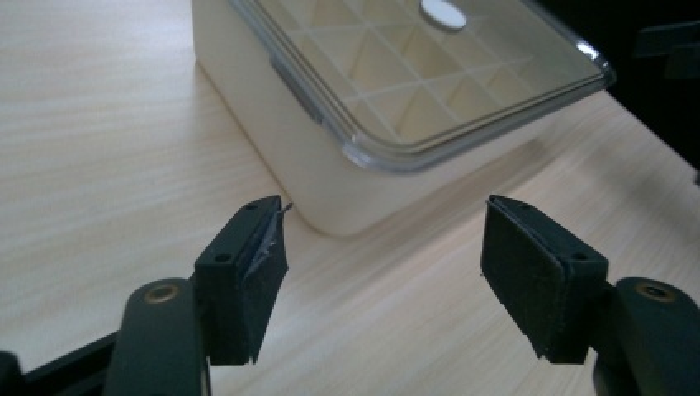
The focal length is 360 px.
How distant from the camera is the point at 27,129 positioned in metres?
0.19

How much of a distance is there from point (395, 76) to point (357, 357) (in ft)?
0.62

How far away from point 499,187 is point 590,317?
24.4cm

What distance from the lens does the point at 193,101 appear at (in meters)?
0.24

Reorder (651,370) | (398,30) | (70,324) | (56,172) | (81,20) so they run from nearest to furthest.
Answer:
(651,370), (70,324), (56,172), (81,20), (398,30)

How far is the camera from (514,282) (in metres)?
0.09

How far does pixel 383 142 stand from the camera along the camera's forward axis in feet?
0.48

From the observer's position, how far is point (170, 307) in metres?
0.06

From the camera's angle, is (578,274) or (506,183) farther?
(506,183)

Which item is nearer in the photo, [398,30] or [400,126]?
[400,126]

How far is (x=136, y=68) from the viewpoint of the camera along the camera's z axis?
0.23 meters

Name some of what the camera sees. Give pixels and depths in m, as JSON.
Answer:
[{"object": "box", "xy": [329, 165], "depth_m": 0.167}]

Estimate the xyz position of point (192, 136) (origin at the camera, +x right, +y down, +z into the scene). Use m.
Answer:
(-0.097, -0.038, 0.220)

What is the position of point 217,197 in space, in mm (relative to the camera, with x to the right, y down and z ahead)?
(-76, -1, 203)

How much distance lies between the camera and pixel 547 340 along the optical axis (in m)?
0.07

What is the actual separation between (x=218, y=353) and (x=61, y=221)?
149 mm

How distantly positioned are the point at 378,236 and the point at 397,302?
0.04 metres

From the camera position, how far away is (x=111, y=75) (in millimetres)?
224
